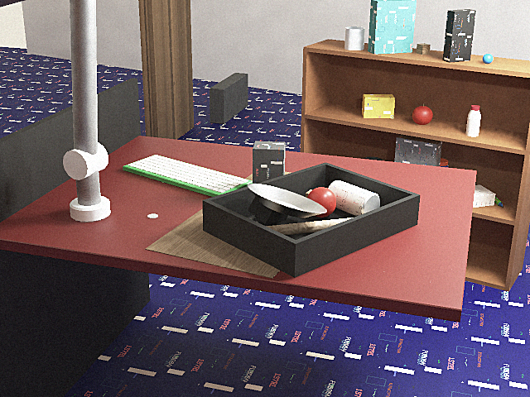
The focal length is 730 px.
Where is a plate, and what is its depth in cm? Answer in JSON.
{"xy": [286, 200], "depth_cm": 167.4}
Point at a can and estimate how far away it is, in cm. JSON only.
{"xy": [354, 198], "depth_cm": 170.9}
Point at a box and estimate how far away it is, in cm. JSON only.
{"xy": [267, 160], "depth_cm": 181.9}
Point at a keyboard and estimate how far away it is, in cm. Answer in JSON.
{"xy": [186, 175], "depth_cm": 195.4}
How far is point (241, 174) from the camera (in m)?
2.02
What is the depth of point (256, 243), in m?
1.53
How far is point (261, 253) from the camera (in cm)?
152.2
